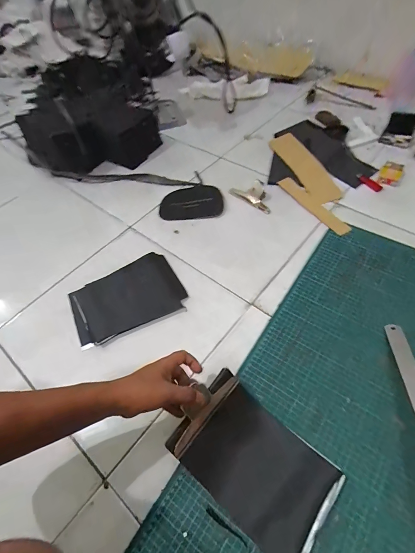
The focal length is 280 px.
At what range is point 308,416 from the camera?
0.477 meters

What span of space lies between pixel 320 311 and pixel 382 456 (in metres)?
0.258

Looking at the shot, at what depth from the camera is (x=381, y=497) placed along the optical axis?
0.407 m

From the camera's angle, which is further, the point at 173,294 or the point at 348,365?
the point at 173,294

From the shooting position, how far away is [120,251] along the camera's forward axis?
0.711m

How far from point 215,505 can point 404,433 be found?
0.313 meters

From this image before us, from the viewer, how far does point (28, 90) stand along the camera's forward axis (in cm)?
129.8

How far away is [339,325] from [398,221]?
35.7 cm

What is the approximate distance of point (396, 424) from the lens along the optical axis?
0.459 meters

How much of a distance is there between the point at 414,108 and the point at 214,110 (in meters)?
0.724

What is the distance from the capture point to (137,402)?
1.227 ft

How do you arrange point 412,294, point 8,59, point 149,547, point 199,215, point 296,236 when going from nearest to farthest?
point 149,547 < point 412,294 < point 296,236 < point 199,215 < point 8,59

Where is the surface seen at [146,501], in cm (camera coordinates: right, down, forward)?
(-9.2, 33.9, 42.8)

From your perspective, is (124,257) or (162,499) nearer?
(162,499)

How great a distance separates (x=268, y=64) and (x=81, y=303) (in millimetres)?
1403

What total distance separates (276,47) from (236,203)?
3.380ft

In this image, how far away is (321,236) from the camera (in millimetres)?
712

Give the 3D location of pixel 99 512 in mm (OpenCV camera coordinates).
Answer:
(-161, 352, 425)

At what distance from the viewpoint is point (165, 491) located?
0.433 metres

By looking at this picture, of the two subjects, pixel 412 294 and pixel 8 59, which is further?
pixel 8 59

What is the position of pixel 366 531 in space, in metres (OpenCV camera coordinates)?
(0.217, 0.348, 0.388)

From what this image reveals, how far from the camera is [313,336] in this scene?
56.3 centimetres

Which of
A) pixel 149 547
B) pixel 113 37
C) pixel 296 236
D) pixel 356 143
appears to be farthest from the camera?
pixel 113 37
